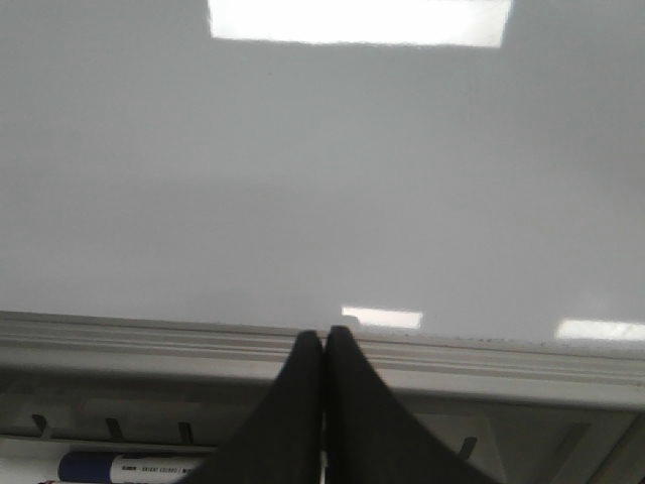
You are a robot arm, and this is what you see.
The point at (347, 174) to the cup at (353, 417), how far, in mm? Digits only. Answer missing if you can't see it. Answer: missing
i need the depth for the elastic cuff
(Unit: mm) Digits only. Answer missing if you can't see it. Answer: missing
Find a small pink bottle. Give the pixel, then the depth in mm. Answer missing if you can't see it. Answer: missing
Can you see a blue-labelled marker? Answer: Yes
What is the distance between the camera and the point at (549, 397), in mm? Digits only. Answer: 184
